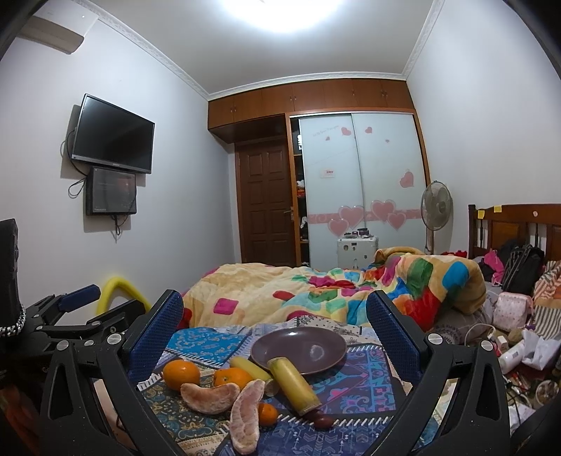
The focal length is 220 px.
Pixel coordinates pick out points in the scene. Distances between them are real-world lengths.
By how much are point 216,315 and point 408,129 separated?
8.406ft

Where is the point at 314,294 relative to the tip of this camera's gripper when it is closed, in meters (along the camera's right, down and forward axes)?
(0.171, 0.225, 0.760)

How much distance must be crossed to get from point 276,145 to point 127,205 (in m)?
2.246

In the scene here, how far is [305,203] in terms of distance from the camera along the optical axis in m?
2.331

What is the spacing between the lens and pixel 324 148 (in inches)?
86.95

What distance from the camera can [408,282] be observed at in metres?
0.743

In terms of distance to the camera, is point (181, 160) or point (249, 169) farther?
point (249, 169)

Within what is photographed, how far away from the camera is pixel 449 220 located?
153.5 cm

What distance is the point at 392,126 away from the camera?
6.442 feet

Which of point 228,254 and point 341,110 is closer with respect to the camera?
point 341,110

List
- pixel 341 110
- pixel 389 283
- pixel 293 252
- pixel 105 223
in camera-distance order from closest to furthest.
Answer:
pixel 389 283
pixel 105 223
pixel 341 110
pixel 293 252

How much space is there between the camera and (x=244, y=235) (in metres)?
3.134

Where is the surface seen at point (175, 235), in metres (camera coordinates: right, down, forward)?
(-0.914, 0.023, 1.875)

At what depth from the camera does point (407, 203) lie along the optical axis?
6.534 feet

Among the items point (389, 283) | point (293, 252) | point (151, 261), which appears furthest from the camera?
point (293, 252)

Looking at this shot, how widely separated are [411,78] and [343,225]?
1981mm

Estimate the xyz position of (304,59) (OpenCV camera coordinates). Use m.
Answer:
(0.327, -1.869, 1.775)

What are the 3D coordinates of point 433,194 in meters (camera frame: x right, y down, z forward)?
(1.367, -0.332, 1.480)

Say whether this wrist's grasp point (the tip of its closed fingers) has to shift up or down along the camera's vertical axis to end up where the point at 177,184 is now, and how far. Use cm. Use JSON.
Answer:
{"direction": "up", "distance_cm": 50.3}

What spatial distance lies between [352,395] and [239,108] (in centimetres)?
281.1

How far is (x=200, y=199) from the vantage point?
232.1 centimetres

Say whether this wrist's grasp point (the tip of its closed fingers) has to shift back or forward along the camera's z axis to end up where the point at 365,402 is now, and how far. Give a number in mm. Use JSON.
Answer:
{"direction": "forward", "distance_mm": 100}

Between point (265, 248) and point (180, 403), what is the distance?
2.821 m

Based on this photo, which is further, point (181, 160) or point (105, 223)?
point (181, 160)

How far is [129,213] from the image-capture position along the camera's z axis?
4.097ft

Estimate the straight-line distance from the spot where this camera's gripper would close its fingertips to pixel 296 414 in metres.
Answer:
0.247

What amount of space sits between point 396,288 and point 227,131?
2.664 metres
